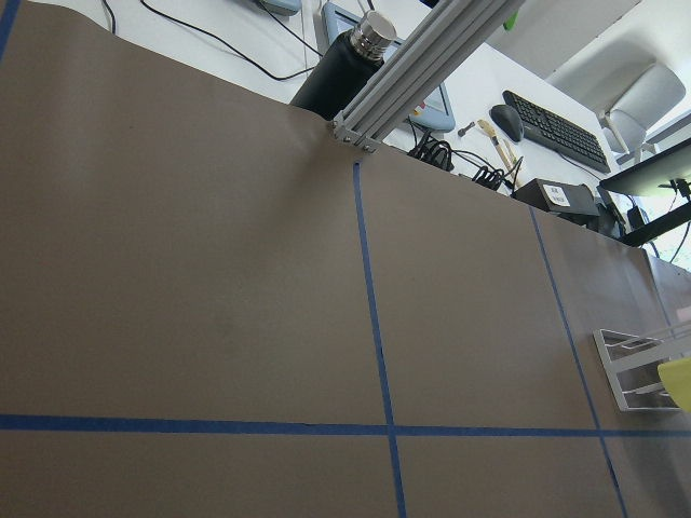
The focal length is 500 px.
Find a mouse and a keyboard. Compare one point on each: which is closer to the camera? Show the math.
Mouse: at (504, 116), depth ≈ 121.5 cm
Keyboard: at (551, 130), depth ≈ 136.9 cm
Depths: 121.5 < 136.9
Closer to the camera: mouse
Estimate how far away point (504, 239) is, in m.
0.810
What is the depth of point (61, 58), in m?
0.478
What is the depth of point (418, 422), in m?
0.539
